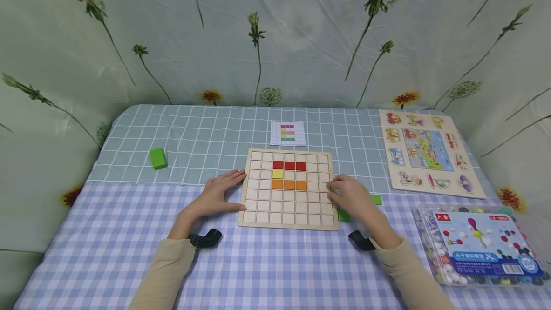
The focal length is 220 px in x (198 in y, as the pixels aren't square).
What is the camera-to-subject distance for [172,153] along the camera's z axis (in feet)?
1.895

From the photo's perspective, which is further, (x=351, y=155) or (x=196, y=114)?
(x=196, y=114)

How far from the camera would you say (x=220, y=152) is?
581 millimetres

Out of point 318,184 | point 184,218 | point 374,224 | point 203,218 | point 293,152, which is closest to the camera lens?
point 374,224

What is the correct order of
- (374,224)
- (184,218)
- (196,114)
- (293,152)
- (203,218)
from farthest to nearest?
(196,114) → (293,152) → (203,218) → (184,218) → (374,224)

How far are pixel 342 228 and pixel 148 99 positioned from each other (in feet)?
2.356

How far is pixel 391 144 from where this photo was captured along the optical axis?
60.8 cm

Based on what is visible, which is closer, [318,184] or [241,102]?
[318,184]

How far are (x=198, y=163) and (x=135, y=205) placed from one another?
172 millimetres

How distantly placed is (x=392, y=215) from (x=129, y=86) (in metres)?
0.816

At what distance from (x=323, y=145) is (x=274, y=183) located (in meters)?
0.185

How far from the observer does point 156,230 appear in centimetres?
47.0

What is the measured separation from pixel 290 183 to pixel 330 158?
0.136 metres

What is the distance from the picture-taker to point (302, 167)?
0.559 m

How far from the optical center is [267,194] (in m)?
0.517

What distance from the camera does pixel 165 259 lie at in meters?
0.378

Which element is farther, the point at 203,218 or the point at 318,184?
the point at 318,184

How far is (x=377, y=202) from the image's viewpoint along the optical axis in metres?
0.516

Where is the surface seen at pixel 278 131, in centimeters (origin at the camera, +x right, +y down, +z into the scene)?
(0.9, -7.6, 62.6)

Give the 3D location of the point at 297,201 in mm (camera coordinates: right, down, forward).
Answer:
(51, 121, 511)

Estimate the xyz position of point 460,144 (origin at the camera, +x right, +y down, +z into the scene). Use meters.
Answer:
(0.523, -0.034, 0.608)

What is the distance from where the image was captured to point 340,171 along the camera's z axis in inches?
22.10

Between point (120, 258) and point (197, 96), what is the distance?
52.3 cm
